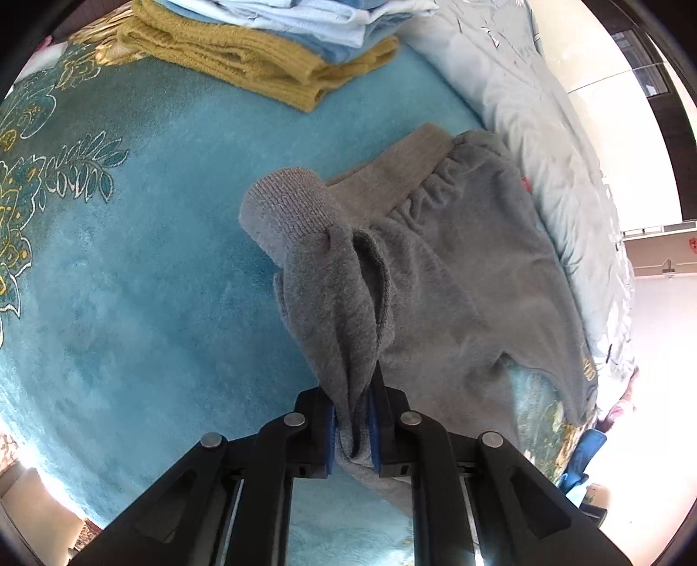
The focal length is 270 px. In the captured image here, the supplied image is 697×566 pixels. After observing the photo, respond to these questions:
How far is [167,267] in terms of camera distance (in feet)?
0.467

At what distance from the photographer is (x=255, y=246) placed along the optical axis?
6.62 inches

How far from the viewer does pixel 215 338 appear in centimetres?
15.4

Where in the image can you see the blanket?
[130, 283]

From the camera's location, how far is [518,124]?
0.880 feet

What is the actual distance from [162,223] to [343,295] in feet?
0.445

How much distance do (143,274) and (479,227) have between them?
264 mm

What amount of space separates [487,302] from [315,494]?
0.709 ft

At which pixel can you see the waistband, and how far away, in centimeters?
(287, 213), 10.6 centimeters

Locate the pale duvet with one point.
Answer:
(544, 109)

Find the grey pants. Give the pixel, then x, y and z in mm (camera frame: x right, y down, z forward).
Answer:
(458, 296), at (88, -2, 201)

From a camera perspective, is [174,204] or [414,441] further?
[174,204]

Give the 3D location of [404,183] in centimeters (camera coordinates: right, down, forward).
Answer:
(4.4, -8.8, 18.8)

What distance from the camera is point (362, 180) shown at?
0.180 metres

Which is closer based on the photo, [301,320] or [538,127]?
[301,320]

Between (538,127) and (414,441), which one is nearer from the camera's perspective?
(414,441)

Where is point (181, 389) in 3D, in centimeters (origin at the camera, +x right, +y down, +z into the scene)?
(-10.7, 5.8, 14.2)

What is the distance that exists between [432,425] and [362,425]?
3.4 cm

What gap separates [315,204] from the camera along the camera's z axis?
108 millimetres

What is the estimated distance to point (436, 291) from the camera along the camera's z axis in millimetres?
198

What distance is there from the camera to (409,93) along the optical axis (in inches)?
9.45
